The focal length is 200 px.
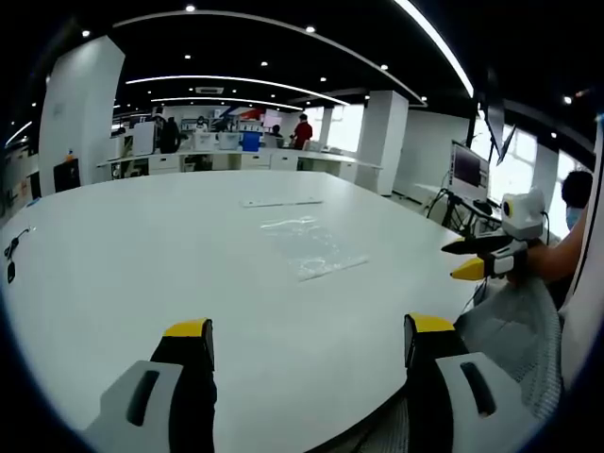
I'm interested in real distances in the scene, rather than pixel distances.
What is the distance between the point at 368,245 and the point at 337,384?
0.354m

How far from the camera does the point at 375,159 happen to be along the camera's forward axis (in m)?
4.275

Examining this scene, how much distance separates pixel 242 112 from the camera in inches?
219.86

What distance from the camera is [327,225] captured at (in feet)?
1.804

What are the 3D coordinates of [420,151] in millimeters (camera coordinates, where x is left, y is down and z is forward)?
(-2969, -1957, 4337)

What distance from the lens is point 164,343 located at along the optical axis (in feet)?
0.211

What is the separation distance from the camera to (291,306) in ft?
0.880

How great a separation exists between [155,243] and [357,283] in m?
0.416

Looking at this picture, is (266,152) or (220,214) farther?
(266,152)

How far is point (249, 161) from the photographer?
2.501m

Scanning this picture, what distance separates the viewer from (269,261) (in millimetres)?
358

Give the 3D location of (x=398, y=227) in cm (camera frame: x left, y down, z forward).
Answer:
(-30.8, 0.5, 62.0)

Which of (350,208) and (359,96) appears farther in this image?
(359,96)

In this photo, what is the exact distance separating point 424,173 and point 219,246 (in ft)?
17.318

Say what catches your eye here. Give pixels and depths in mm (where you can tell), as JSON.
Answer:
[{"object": "white table", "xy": [141, 255], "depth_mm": 286}, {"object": "thin clear strip", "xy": [282, 202]}, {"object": "clear plastic zip bag", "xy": [312, 247]}, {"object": "dark cable", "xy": [11, 250]}]

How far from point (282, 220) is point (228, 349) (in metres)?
0.387

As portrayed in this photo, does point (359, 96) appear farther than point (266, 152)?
Yes

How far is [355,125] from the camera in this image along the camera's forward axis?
5.157m
